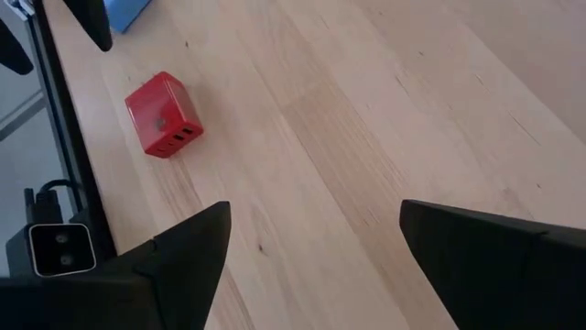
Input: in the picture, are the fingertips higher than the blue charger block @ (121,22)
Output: no
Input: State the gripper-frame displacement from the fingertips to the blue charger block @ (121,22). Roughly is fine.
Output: left: 18 centimeters, then up: 8 centimeters, then forward: 24 centimeters
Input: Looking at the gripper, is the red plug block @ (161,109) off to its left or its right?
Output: left
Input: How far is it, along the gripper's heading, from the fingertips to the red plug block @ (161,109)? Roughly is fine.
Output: 14 centimeters
